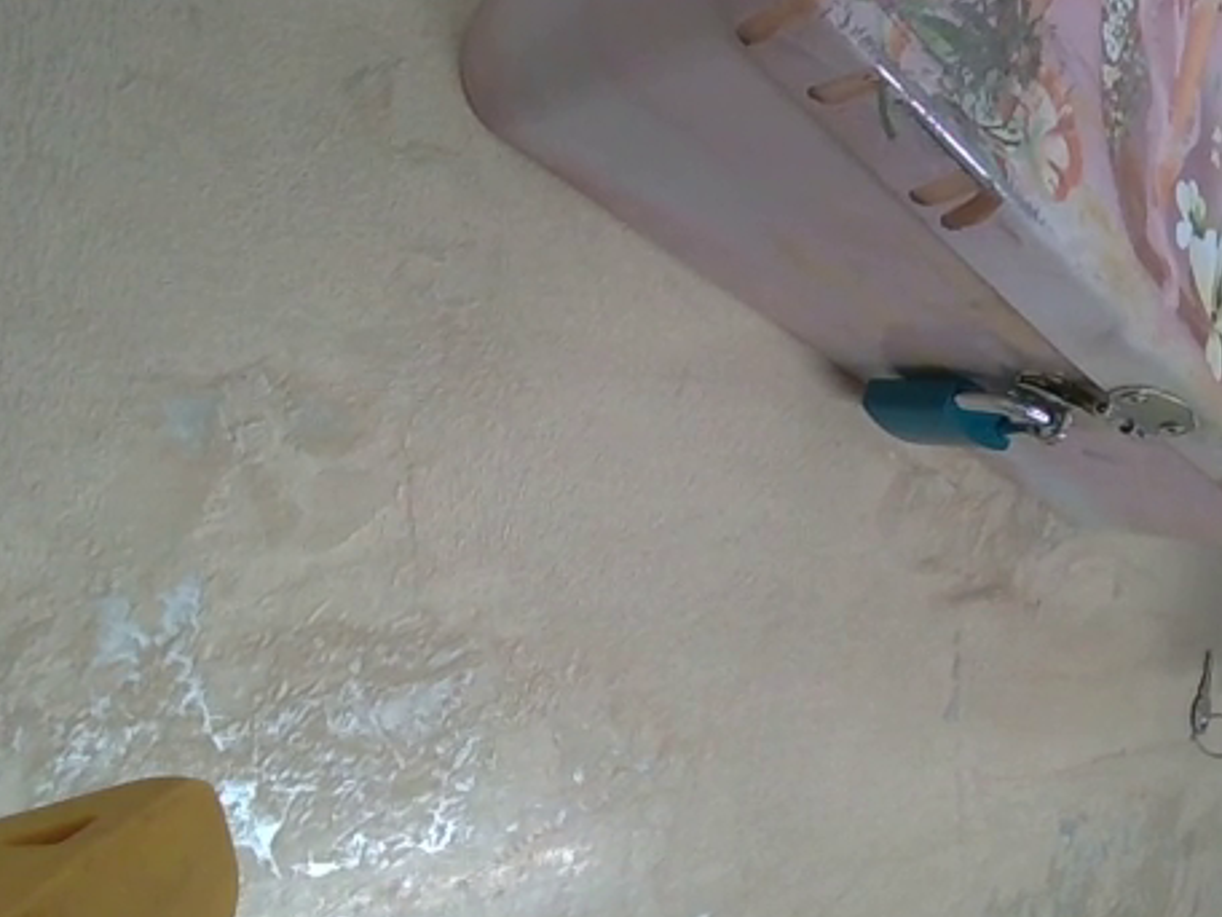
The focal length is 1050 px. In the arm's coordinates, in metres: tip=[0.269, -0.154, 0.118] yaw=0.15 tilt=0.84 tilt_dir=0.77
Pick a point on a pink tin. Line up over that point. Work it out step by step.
Pink tin: pixel (1003, 87)
Spot straight below the gripper: (310, 632)
Error right in the image ≈ 0.064 m
Error up in the image ≈ 0.081 m
Image right, in the arm's axes = (cos(yaw), sin(yaw)) = (cos(0.15), sin(0.15)) = (0.989, 0.149)
Image up, in the arm's axes = (-sin(yaw), cos(yaw)) = (-0.149, 0.989)
Move = error right × image right + error up × image up = 0.064 × (0.989, 0.149) + 0.081 × (-0.149, 0.989) = (0.051, 0.090) m
Target = tip + move = (0.269, -0.154) + (0.051, 0.090) = (0.320, -0.064) m
Length of the move = √(0.051² + 0.090²) = 0.103 m
Lined up before the move (within 0.02 m)? 0.103 ≥ 0.02, so no
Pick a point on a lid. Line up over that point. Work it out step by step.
Lid: pixel (1188, 20)
Spot straight below the gripper: (310, 632)
Error right in the image ≈ 0.120 m
Error up in the image ≈ 0.105 m
Image right, in the arm's axes = (cos(yaw), sin(yaw)) = (cos(0.15), sin(0.15)) = (0.989, 0.149)
Image up, in the arm's axes = (-sin(yaw), cos(yaw)) = (-0.149, 0.989)
Move = error right × image right + error up × image up = 0.120 × (0.989, 0.149) + 0.105 × (-0.149, 0.989) = (0.103, 0.122) m
Target = tip + move = (0.269, -0.154) + (0.103, 0.122) = (0.372, -0.032) m
Length of the move = √(0.103² + 0.122²) = 0.160 m
Lined up before the move (within 0.02 m)? 0.160 ≥ 0.02, so no
